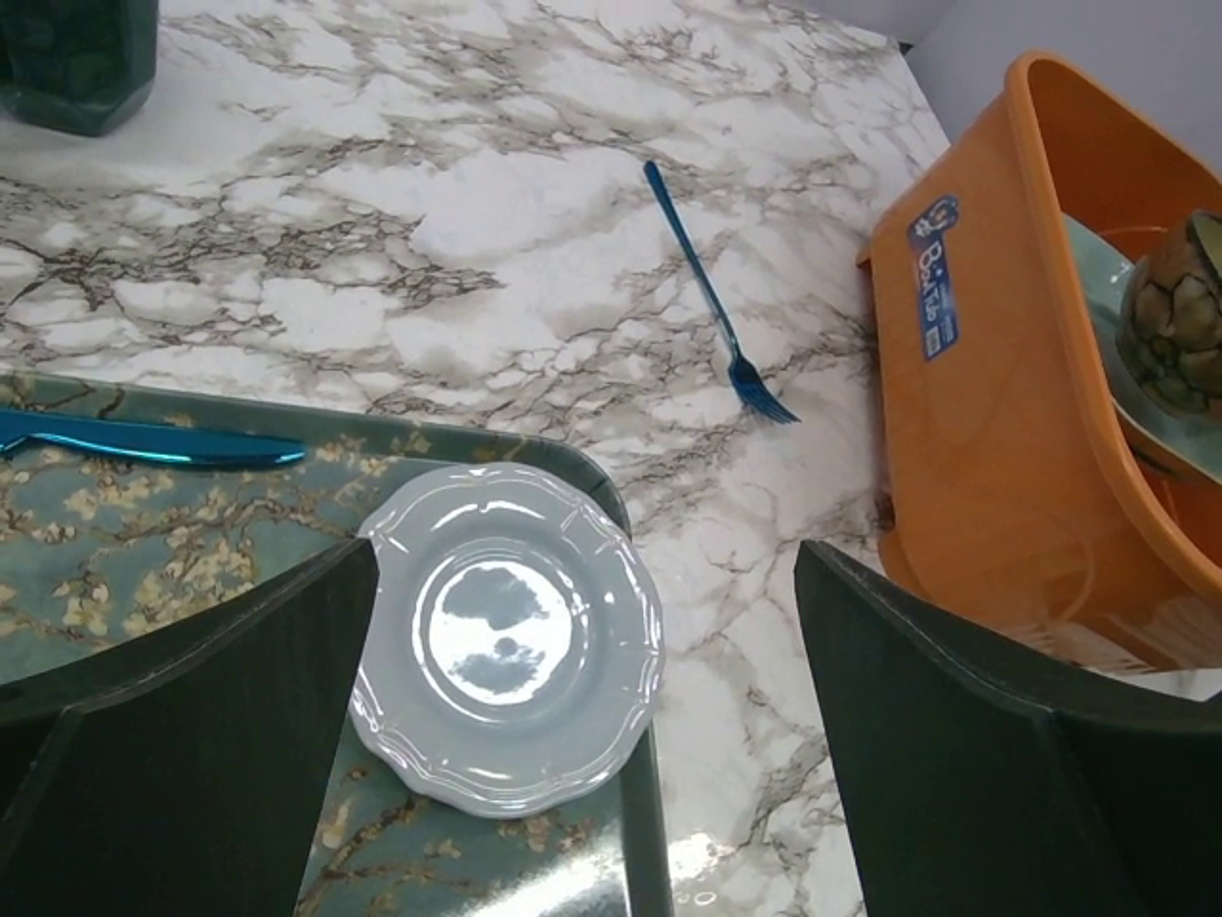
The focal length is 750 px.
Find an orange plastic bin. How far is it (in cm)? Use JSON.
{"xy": [1033, 526], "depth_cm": 37.3}
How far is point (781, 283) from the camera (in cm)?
53.8
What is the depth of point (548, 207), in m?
0.460
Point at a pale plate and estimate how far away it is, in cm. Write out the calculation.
Position in the image: (510, 673)
Opposite edges: (498, 817), (520, 466)
Size in pixels = sqrt((520 - 498)^2 + (817 - 466)^2) = 352 px
Real size ≈ 14.8 cm
Depth = focal length * real size / size in pixels = 750 * 14.8 / 352 = 31.5 cm
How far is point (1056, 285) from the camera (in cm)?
37.7
